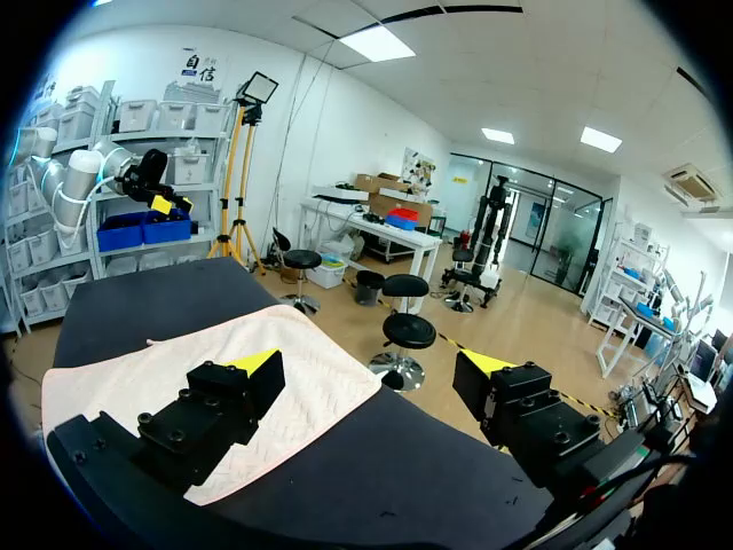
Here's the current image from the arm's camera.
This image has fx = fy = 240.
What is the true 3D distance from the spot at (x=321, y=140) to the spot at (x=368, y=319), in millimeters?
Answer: 1890 millimeters
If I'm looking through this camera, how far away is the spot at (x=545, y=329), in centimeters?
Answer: 215.4 centimeters
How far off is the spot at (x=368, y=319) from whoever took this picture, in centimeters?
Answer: 187.7 centimeters
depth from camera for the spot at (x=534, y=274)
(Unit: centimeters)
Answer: 358.9 centimeters
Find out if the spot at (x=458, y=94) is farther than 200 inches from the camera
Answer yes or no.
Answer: no
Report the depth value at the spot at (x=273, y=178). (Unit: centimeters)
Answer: 206.4 centimeters
